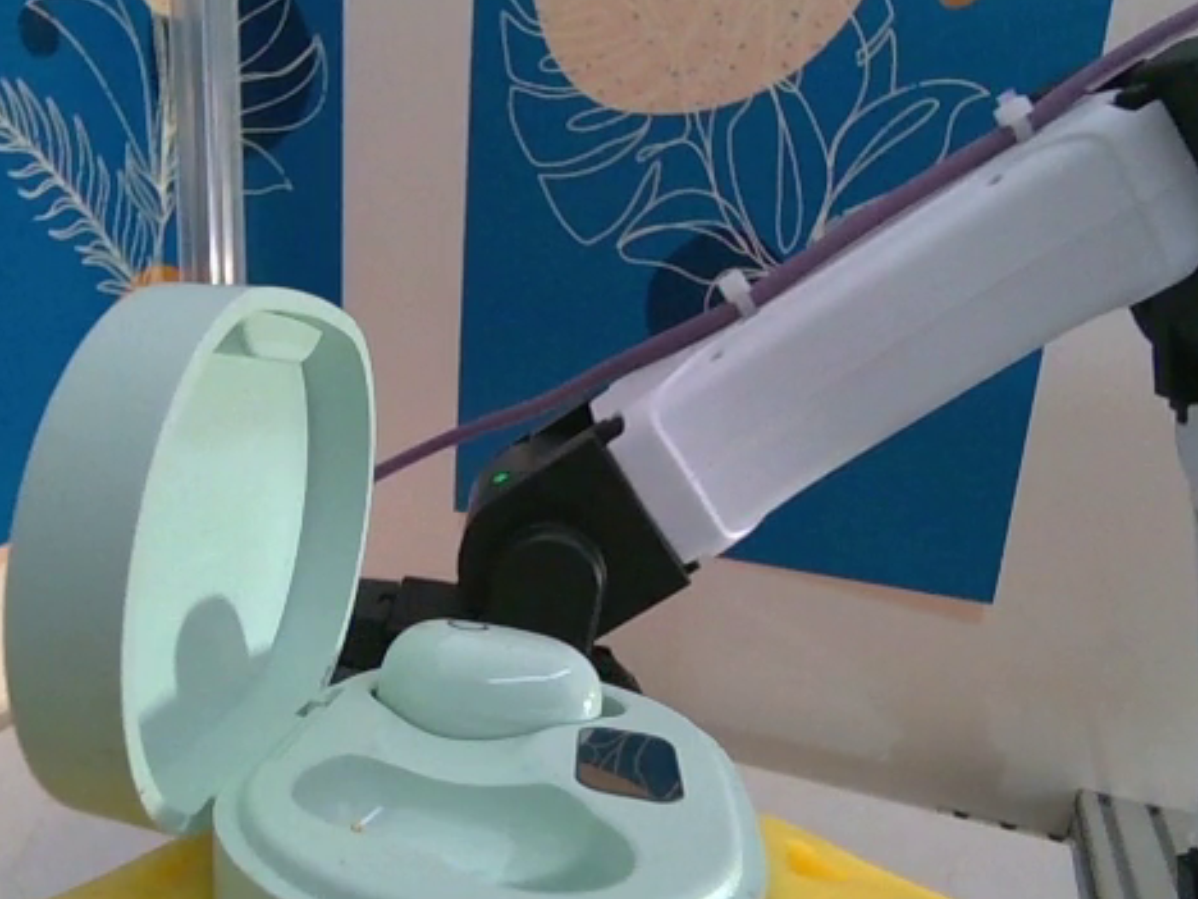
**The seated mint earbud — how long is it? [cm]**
2.1

